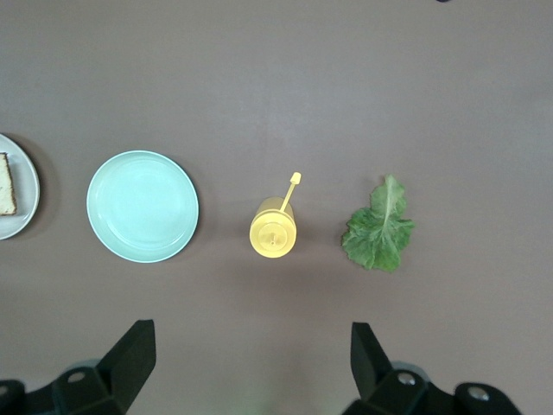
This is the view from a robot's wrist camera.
Operator: In the camera's view, which way would the lettuce leaf need to slide to line up with the yellow squeeze bottle at pixel 273,225: right or left? Format: JSON
Robot: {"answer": "left"}
Operator: If this photo were cut into a left photo and a right photo, which one, right or left, would the lettuce leaf mostly fit into? Format: JSON
Robot: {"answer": "right"}
Operator: If air were blown at the mint-green plate at pixel 143,207 from the photo's middle outward, which way would the mint-green plate at pixel 143,207 be pushed, right or left? Format: JSON
Robot: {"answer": "left"}
